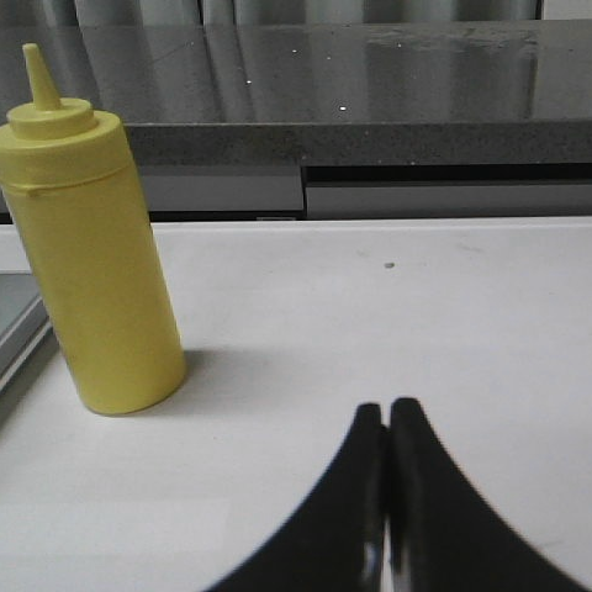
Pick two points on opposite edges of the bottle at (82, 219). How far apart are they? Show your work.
Real span ~ 19.7 cm
Opposite edges: (24, 46), (145, 407)
Span in the image = sqrt((145 - 24)**2 + (407 - 46)**2) = 381 px
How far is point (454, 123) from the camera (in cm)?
52.9
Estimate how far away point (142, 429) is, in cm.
34.2
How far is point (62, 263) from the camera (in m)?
0.30
